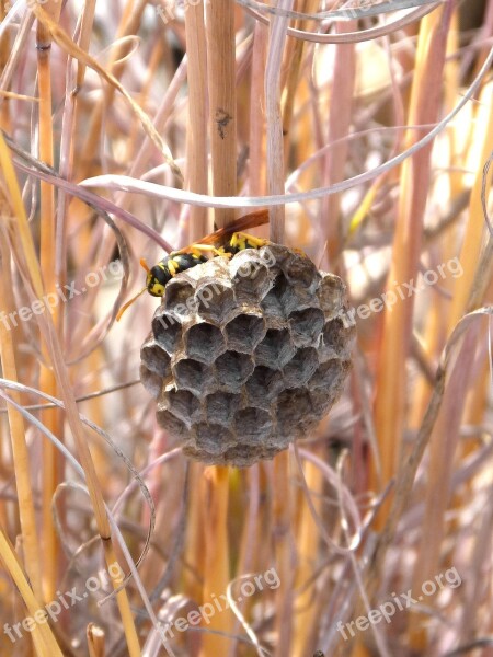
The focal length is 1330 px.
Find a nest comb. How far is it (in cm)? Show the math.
Position in the image: (248, 354)
Edge pixels: (182, 444), (311, 262)
Apparent size = √((311 − 182)² + (444 − 262)²) = 223 px
Real size ≈ 3.1 cm
Distance from the camera = focal length × real size ÷ apparent size = 1330 × 3.1 ÷ 223 = 18.5 cm
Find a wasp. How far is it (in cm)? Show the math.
Position in the image: (197, 252)
Edge pixels: (116, 315), (267, 217)
Apparent size = √((267 − 116)² + (315 − 217)²) = 180 px
Real size ≈ 2.6 cm
Distance from the camera = focal length × real size ÷ apparent size = 1330 × 2.6 ÷ 180 = 19.2 cm
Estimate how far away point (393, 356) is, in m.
0.25
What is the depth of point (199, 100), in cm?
19.1
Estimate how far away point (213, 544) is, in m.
0.23
